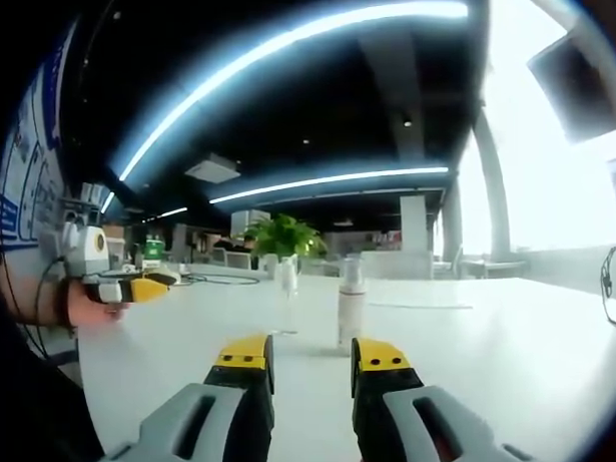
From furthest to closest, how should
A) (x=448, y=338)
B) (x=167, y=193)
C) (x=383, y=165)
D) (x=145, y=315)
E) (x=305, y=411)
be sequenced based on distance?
(x=167, y=193) → (x=383, y=165) → (x=145, y=315) → (x=448, y=338) → (x=305, y=411)

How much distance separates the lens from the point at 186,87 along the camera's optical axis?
5.941ft

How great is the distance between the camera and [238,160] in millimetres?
3705

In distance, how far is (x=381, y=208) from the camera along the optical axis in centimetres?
538.9

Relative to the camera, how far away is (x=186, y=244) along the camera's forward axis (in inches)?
198.16

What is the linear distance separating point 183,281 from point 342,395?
78.3 cm

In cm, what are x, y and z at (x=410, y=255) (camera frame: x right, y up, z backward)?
(60.1, -14.0, -114.9)

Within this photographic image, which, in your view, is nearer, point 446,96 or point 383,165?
point 446,96

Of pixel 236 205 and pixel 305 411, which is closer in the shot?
pixel 305 411

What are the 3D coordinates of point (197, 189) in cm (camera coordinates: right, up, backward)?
(-270.1, 101.5, -465.4)

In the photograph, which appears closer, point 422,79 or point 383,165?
point 422,79

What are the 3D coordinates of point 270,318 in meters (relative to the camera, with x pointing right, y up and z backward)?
(-0.074, -0.169, -0.386)

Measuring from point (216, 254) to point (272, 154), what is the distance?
2.051m

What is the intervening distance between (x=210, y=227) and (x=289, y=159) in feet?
9.980

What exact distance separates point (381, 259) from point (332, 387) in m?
1.174

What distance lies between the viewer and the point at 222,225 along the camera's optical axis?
5.403 metres

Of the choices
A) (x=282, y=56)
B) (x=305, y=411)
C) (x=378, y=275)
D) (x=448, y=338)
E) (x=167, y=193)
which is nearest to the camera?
(x=305, y=411)

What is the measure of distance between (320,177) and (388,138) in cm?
158.6

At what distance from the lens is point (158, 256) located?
27.45 inches

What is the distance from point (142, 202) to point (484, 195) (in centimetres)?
765.3

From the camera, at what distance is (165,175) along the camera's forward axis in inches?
152.60

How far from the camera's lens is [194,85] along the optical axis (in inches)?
71.35

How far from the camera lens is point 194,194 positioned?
4.862 metres
